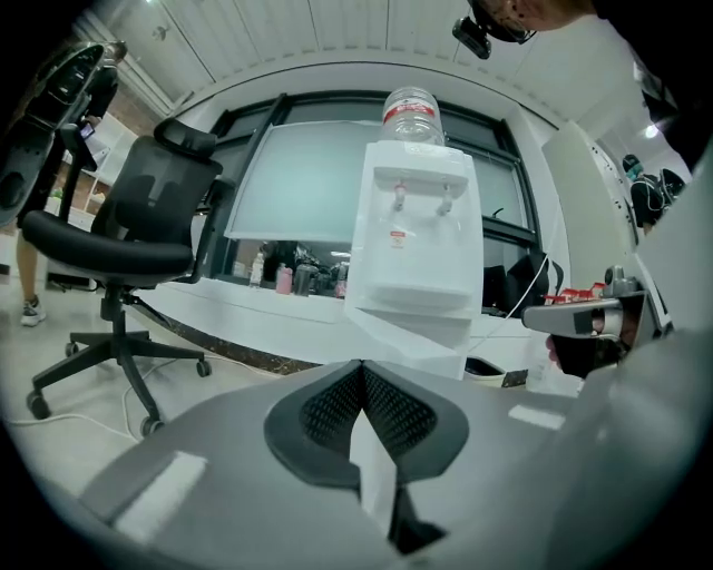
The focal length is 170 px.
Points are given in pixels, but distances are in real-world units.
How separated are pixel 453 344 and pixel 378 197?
39.1cm

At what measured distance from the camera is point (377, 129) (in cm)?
117.2

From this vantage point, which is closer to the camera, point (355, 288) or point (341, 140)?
point (355, 288)

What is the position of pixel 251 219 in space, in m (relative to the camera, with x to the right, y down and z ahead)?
(-0.836, -0.483, 1.139)

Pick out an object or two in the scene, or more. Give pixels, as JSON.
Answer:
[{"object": "bottle", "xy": [413, 110]}]

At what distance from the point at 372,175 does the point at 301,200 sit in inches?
37.33

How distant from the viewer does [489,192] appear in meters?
1.08

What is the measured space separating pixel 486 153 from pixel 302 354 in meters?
2.07

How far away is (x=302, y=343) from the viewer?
688 millimetres

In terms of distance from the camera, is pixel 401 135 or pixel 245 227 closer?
pixel 401 135

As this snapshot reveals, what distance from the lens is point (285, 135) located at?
1.21 metres

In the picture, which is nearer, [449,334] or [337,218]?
[449,334]

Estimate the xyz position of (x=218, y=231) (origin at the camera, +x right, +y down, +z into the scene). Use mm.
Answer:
(-1072, -390, 1046)

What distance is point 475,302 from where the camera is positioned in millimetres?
311

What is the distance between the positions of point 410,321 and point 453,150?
0.46 metres

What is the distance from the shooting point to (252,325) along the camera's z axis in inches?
27.89

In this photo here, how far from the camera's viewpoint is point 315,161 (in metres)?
1.16

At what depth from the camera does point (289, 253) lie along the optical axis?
1.14m
